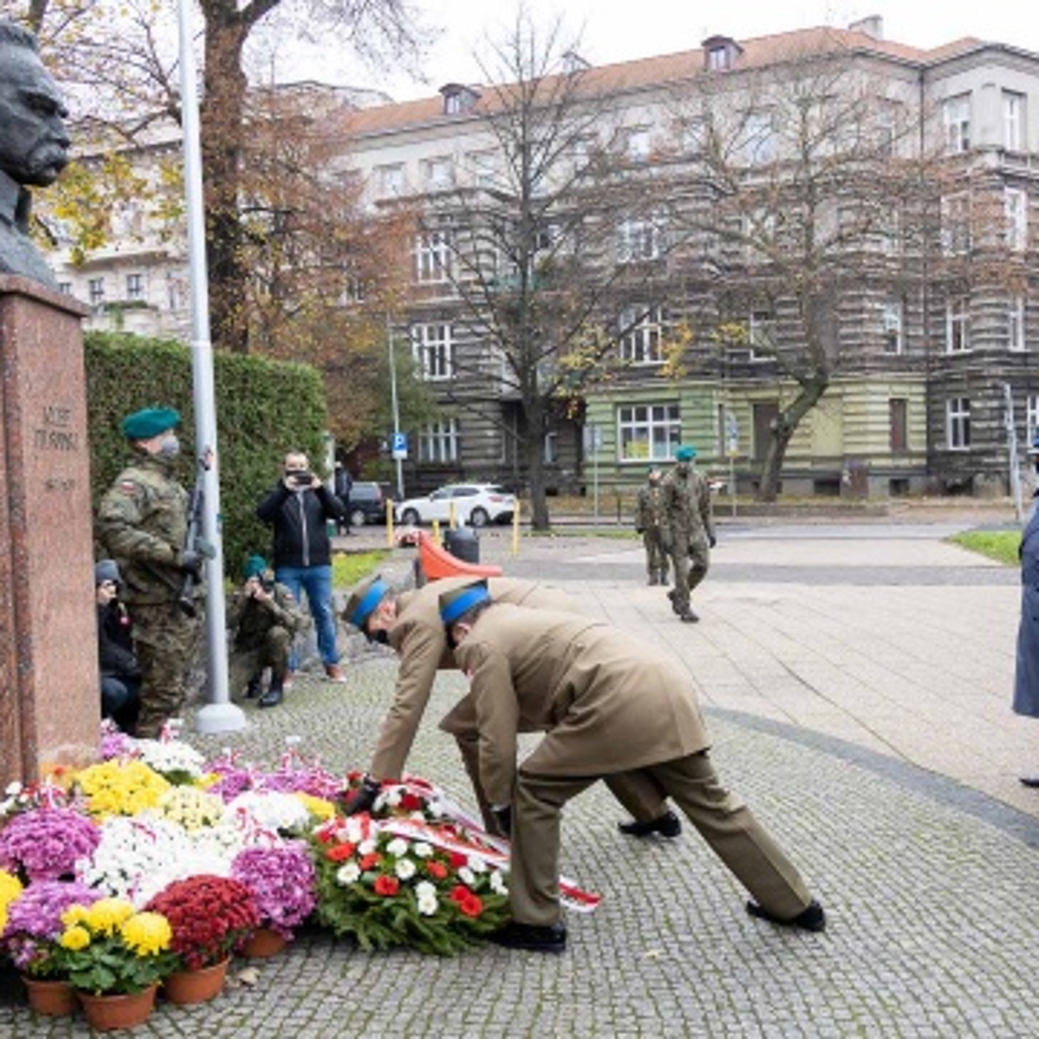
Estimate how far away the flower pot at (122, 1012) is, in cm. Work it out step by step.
Opposite edges: (81, 1011), (155, 1003)
Physical size ≈ 23.2 cm
Apparent size = √((155 - 81)² + (1011 - 1003)²) = 74 px
Focal length ≈ 1360 px
Depth = focal length × physical size / apparent size = 1360 × 23.2 / 74 = 426.4 cm
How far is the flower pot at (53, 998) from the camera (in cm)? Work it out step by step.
Opposite edges: (26, 998), (76, 998)
Physical size ≈ 16.1 cm
Apparent size = 76 - 26 = 50 px
Depth = focal length × physical size / apparent size = 1360 × 16.1 / 50 = 437.9 cm
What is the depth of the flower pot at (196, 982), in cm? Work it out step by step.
Opposite edges: (162, 992), (228, 975)
Physical size ≈ 22.0 cm
Apparent size = √((228 - 162)² + (992 - 975)²) = 68 px
Depth = focal length × physical size / apparent size = 1360 × 22.0 / 68 = 440.0 cm
